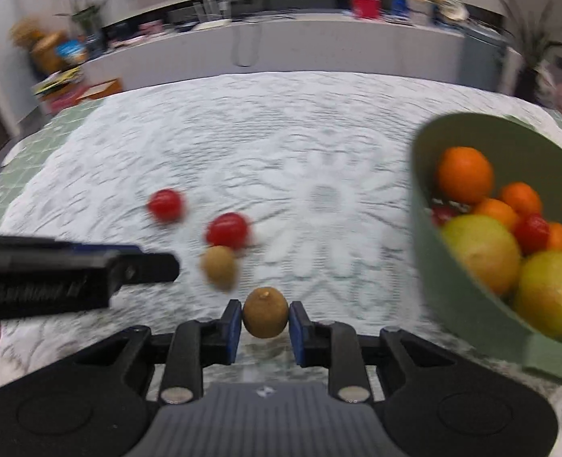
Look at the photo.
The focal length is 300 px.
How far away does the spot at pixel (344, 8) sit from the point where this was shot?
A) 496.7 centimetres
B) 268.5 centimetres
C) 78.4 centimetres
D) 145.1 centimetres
D)
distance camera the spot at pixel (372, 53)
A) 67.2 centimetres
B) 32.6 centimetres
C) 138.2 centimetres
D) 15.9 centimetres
C)
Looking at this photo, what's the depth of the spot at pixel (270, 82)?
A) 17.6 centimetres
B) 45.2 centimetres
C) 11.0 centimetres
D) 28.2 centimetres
B)
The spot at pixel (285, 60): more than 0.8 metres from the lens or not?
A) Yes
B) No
A)
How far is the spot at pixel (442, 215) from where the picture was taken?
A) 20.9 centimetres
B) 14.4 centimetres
A)
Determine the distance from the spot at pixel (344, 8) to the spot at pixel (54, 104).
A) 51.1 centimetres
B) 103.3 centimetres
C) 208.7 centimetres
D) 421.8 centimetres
C)
